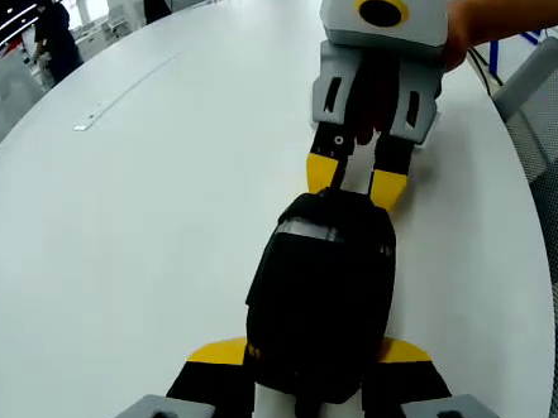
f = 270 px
<question>Which has the lower depth value, pixel (480, 169) or pixel (490, 374)? Answer in a sentence.</question>
<answer>It looks like pixel (490, 374) is nearer.</answer>
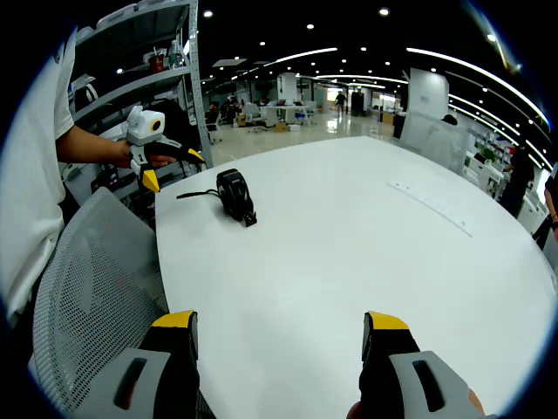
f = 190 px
<question>Which has the lower depth value, pixel (212, 123) or pixel (278, 240)? Answer in a sentence.</question>
<answer>It looks like pixel (278, 240) is nearer.</answer>
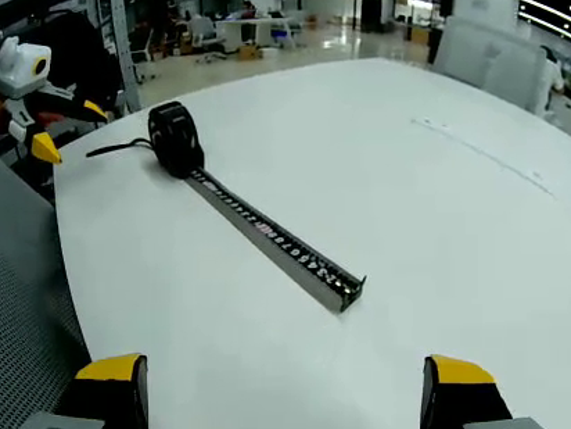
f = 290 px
<question>Which has the lower depth value, pixel (146, 193) or pixel (227, 157)? Answer in a sentence.</question>
<answer>It looks like pixel (146, 193) is nearer.</answer>
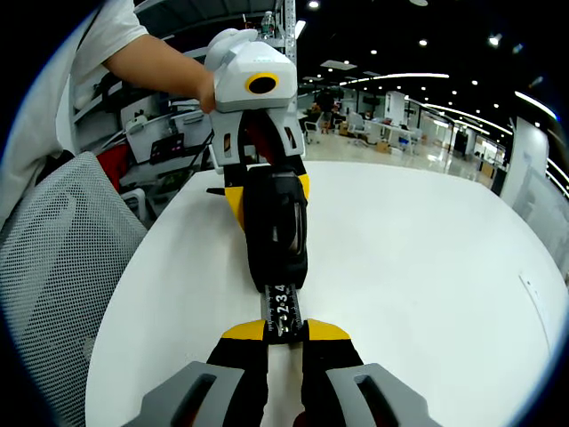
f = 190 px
<question>Which has the lower depth value, pixel (242, 282) or pixel (311, 228)? Answer in a sentence.</question>
<answer>It looks like pixel (242, 282) is nearer.</answer>
